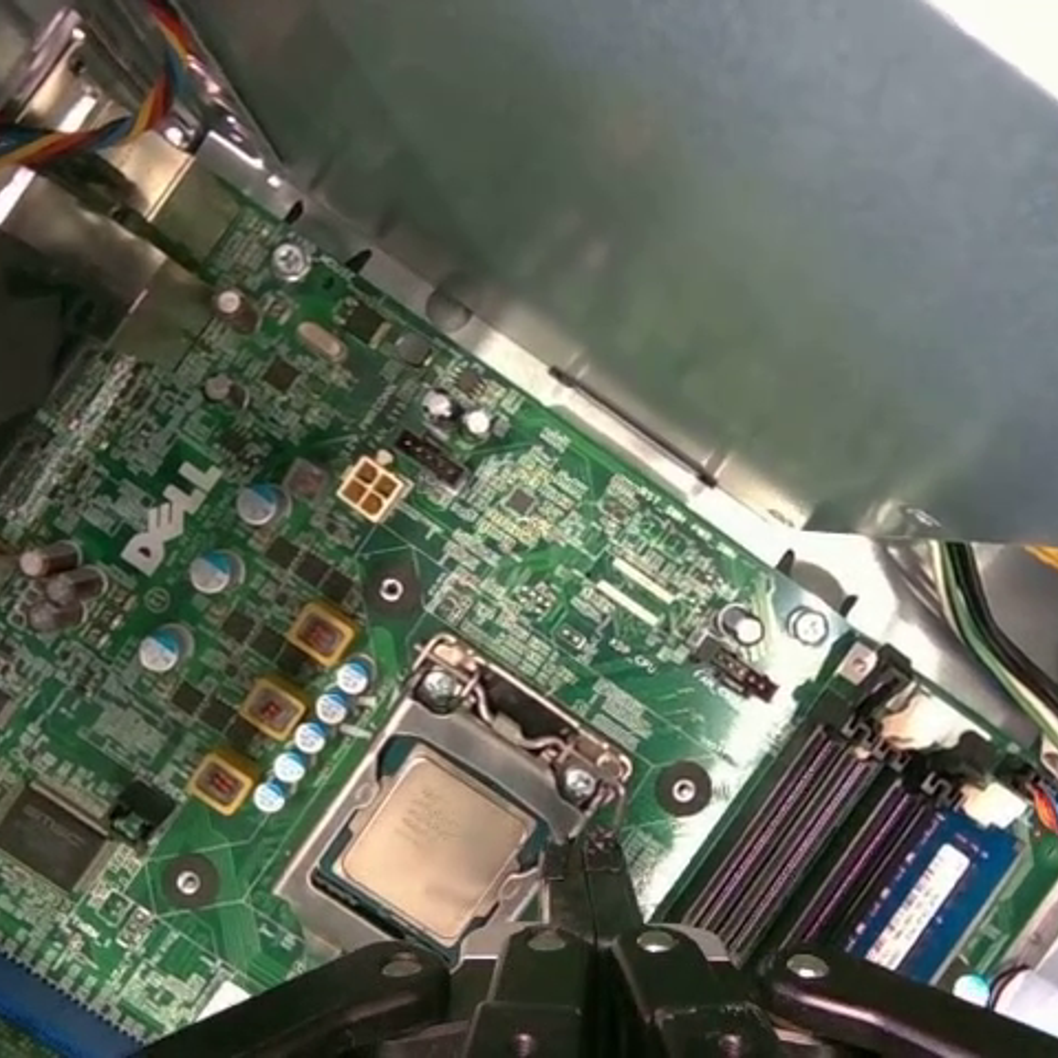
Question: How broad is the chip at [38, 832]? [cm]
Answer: around 1.5 centimetres

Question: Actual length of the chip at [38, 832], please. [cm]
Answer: around 2.2 centimetres

